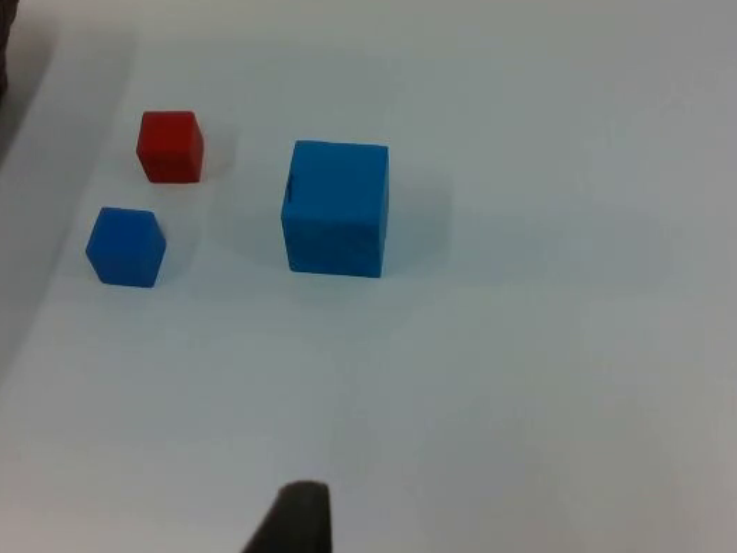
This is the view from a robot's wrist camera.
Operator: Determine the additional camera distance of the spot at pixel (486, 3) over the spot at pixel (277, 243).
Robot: 13.4 centimetres.
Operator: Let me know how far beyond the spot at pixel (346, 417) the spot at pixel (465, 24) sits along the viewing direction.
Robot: The spot at pixel (465, 24) is 19.2 centimetres farther back.
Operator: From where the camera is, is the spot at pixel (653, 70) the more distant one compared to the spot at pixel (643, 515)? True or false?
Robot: True.
